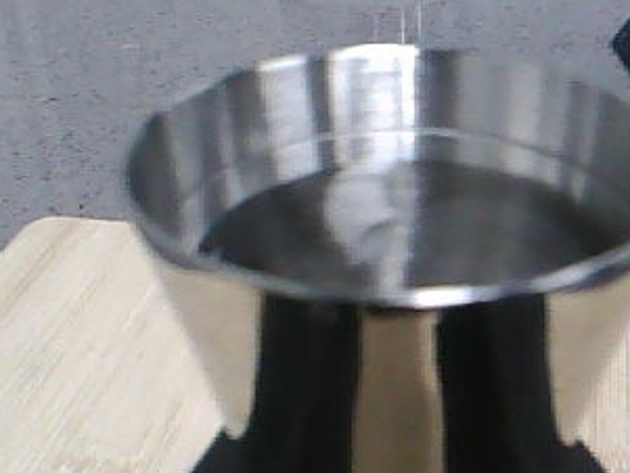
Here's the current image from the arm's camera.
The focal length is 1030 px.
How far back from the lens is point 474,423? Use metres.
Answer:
0.076 m
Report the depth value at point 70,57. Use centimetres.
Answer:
49.5 cm
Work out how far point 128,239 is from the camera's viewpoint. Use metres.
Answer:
0.322 m
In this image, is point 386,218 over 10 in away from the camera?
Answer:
no
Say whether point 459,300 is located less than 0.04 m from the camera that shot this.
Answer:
no
